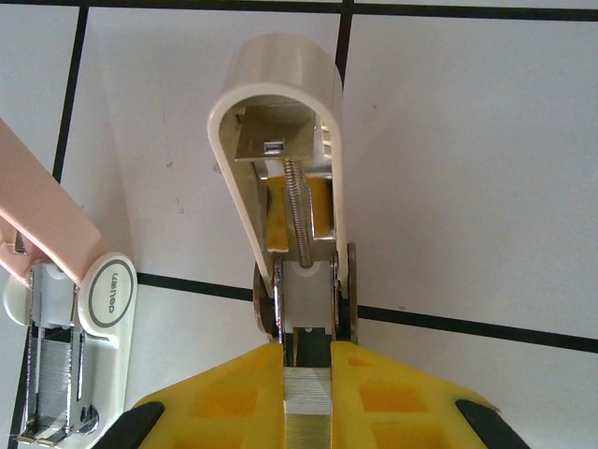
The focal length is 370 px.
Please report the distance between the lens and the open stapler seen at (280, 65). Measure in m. 0.053 m
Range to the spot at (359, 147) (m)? 0.121 m
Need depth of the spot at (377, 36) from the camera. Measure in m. 0.122 m
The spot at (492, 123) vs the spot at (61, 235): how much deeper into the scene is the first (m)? 0.021 m
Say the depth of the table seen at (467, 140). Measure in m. 0.116 m
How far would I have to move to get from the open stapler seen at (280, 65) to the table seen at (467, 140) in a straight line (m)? 0.084 m
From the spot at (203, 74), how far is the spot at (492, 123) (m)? 0.099 m
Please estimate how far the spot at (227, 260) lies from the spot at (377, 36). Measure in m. 0.090 m
